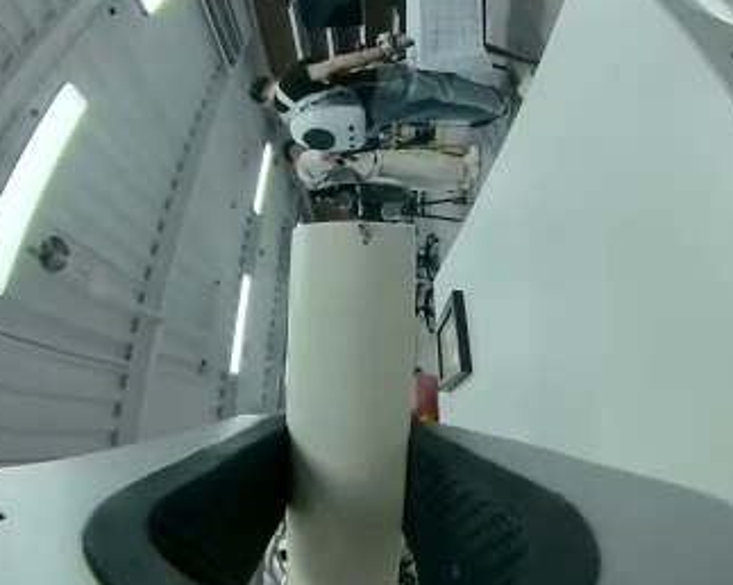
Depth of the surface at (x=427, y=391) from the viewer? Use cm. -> 209.4 centimetres
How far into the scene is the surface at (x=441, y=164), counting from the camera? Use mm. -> 2464 millimetres
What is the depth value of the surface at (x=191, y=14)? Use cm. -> 259.0 centimetres
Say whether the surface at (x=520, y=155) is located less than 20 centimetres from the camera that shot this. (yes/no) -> No
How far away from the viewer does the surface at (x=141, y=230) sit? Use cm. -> 247.4 centimetres
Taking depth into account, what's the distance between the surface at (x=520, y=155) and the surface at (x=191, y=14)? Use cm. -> 408.9 centimetres
